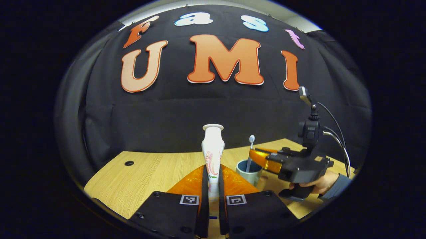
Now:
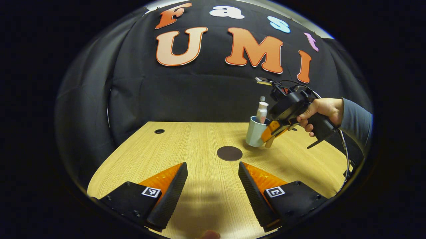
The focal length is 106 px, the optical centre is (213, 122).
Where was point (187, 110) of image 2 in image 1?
[156, 140]
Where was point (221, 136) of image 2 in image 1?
[189, 172]
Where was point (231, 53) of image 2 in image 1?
[194, 68]
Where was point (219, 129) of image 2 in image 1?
[190, 161]
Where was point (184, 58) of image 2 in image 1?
[145, 81]
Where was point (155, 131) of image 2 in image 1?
[125, 163]
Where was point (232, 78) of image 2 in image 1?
[198, 100]
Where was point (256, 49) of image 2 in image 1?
[226, 57]
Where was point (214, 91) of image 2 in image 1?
[179, 117]
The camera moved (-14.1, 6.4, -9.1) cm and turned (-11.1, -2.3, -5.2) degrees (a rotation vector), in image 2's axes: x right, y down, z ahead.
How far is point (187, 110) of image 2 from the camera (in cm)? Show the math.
Match in image 1: (156, 140)
Lens distortion: too large to triangulate
Depth by eye ≈ 62.7 cm
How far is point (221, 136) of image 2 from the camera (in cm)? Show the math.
Match in image 1: (189, 172)
Lens distortion: too large to triangulate
Depth by eye ≈ 53.0 cm
